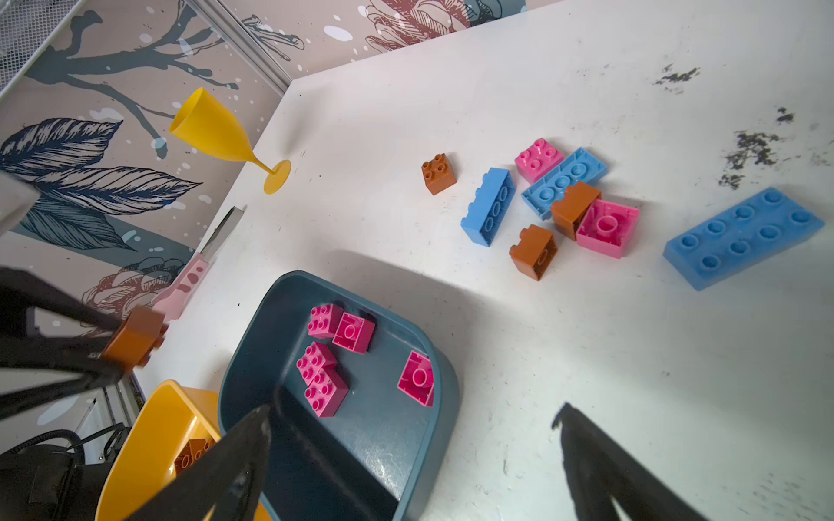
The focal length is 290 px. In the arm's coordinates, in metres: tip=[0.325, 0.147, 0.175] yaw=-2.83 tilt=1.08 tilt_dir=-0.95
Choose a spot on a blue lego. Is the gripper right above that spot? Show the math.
Blue lego: pixel (757, 223)
Where the gripper would land: (523, 430)
Error right in the picture ≈ 0.164 m
Error up in the picture ≈ 0.099 m
Picture right, in the arm's axes = (cos(yaw), sin(yaw)) = (cos(-2.83), sin(-2.83)) = (-0.952, -0.307)
Picture up, in the arm's axes = (-sin(yaw), cos(yaw)) = (0.307, -0.952)
Move = error right * picture right + error up * picture up = 0.164 * (-0.952, -0.307) + 0.099 * (0.307, -0.952) = (-0.126, -0.145) m
Goal = tip + move = (0.325, 0.147) + (-0.126, -0.145) = (0.199, 0.002) m
Distance to move = sqrt((-0.126)^2 + (-0.145)^2) = 0.192 m
Lined up (within 0.02 m)? 0.192 >= 0.02, so no
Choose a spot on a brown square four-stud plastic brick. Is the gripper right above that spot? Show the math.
Brown square four-stud plastic brick: pixel (534, 252)
Where the gripper would land: (523, 430)
Error right in the picture ≈ 0.037 m
Error up in the picture ≈ 0.113 m
Picture right, in the arm's axes = (cos(yaw), sin(yaw)) = (cos(-2.83), sin(-2.83)) = (-0.952, -0.307)
Picture up, in the arm's axes = (-sin(yaw), cos(yaw)) = (0.307, -0.952)
Move = error right * picture right + error up * picture up = 0.037 * (-0.952, -0.307) + 0.113 * (0.307, -0.952) = (-0.001, -0.119) m
Goal = tip + move = (0.325, 0.147) + (-0.001, -0.119) = (0.324, 0.028) m
Distance to move = sqrt((-0.001)^2 + (-0.119)^2) = 0.119 m
Lined up (within 0.02 m)? 0.119 >= 0.02, so no
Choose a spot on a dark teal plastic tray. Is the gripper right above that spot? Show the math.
Dark teal plastic tray: pixel (354, 465)
Where the gripper would land: (523, 430)
Error right in the picture ≈ -0.155 m
Error up in the picture ≈ -0.025 m
Picture right, in the arm's axes = (cos(yaw), sin(yaw)) = (cos(-2.83), sin(-2.83)) = (-0.952, -0.307)
Picture up, in the arm's axes = (-sin(yaw), cos(yaw)) = (0.307, -0.952)
Move = error right * picture right + error up * picture up = -0.155 * (-0.952, -0.307) + (-0.025) * (0.307, -0.952) = (0.140, 0.071) m
Goal = tip + move = (0.325, 0.147) + (0.140, 0.071) = (0.465, 0.218) m
Distance to move = sqrt(0.140^2 + 0.071^2) = 0.157 m
Lined up (within 0.02 m)? 0.157 >= 0.02, so no
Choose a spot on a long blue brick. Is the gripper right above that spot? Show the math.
Long blue brick: pixel (580, 167)
Where the gripper would land: (523, 430)
Error right in the picture ≈ 0.089 m
Error up in the picture ≈ 0.190 m
Picture right, in the arm's axes = (cos(yaw), sin(yaw)) = (cos(-2.83), sin(-2.83)) = (-0.952, -0.307)
Picture up, in the arm's axes = (-sin(yaw), cos(yaw)) = (0.307, -0.952)
Move = error right * picture right + error up * picture up = 0.089 * (-0.952, -0.307) + 0.190 * (0.307, -0.952) = (-0.026, -0.208) m
Goal = tip + move = (0.325, 0.147) + (-0.026, -0.208) = (0.299, -0.061) m
Distance to move = sqrt((-0.026)^2 + (-0.208)^2) = 0.210 m
Lined up (within 0.02 m)? 0.210 >= 0.02, so no
